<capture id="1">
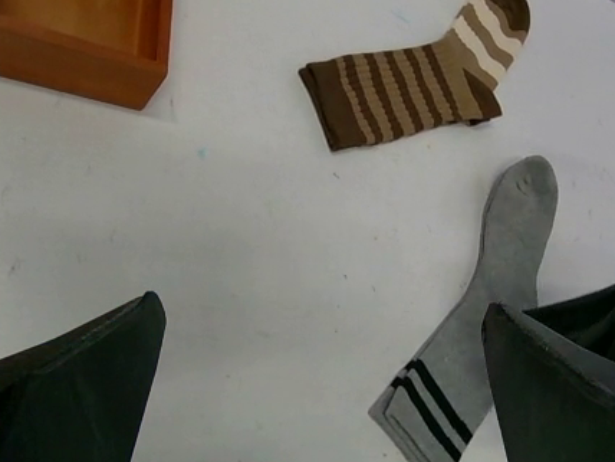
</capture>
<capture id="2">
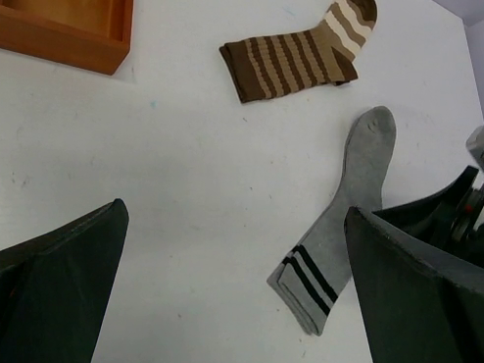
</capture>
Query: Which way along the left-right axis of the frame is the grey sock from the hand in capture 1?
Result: right
